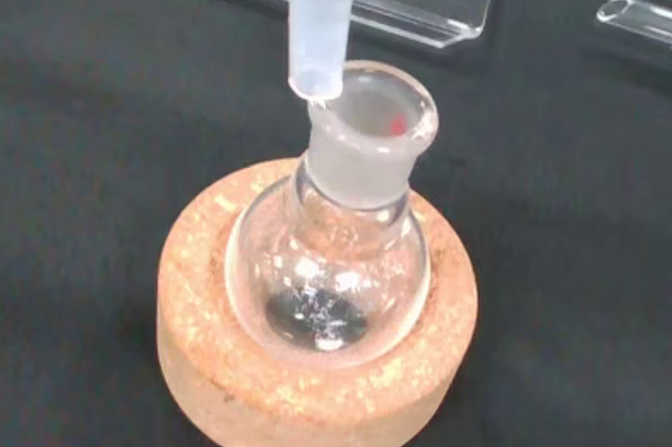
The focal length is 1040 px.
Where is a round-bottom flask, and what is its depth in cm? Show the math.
Position in the image: (326, 254)
Opposite edges: (248, 210), (414, 218)
Span in the image = √((414 − 248)² + (218 − 210)²) = 166 px
Actual span ≈ 3.9 cm
Distance from the camera = focal length × actual span / span in the image = 1040 × 3.9 / 166 = 24.4 cm
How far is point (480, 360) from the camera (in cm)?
29.1
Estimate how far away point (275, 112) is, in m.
0.32
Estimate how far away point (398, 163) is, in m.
0.21
